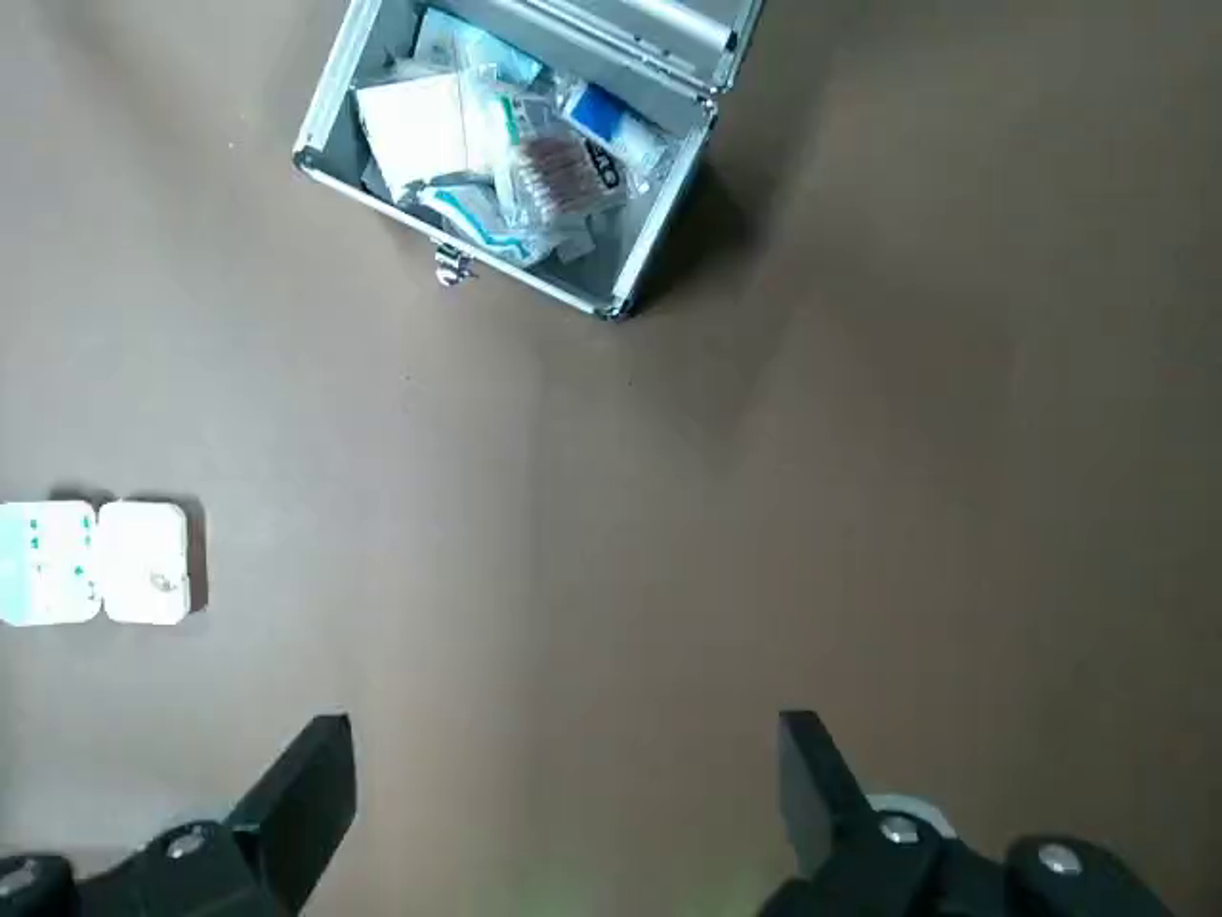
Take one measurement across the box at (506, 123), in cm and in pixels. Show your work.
Physical size ~ 26.0 cm
Endpoints: (317, 85), (696, 162)
Size in pixels = sqrt((696 - 317)**2 + (162 - 85)**2) = 387 px
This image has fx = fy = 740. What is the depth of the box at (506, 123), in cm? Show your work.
Distance = focal length * physical size / size in pixels = 740 * 26.0 / 387 = 49.7 cm
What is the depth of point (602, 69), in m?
0.520
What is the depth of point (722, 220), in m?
0.604
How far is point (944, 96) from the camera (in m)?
0.581
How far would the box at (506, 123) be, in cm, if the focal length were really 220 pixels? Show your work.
Distance = focal length * physical size / size in pixels = 220 * 26.0 / 387 = 14.8 cm
